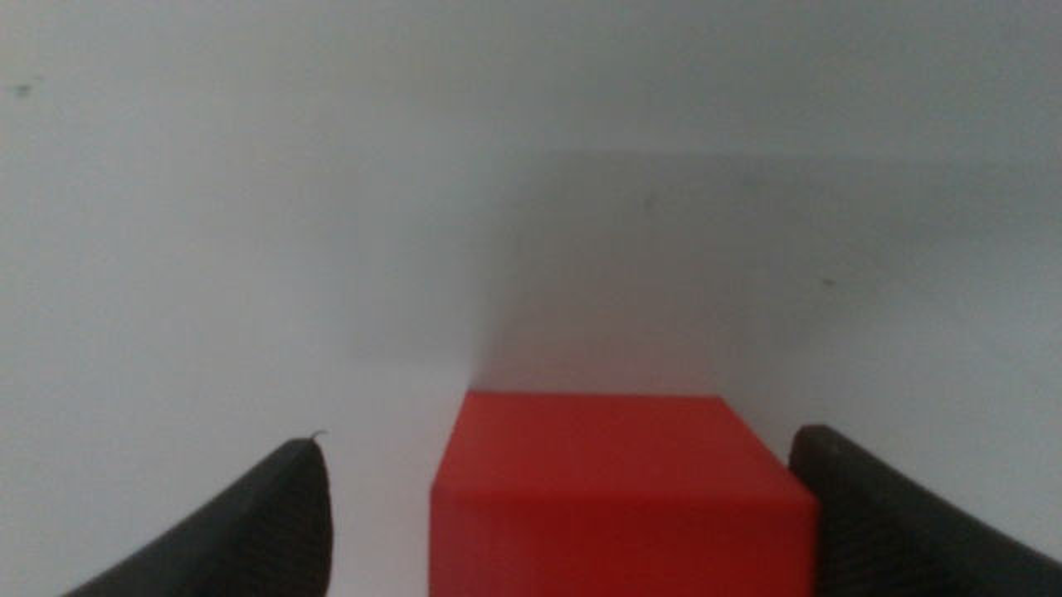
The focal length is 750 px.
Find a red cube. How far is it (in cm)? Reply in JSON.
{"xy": [618, 496], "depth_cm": 10.0}
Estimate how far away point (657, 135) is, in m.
0.14
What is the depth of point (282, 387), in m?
0.15
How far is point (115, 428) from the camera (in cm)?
15.0
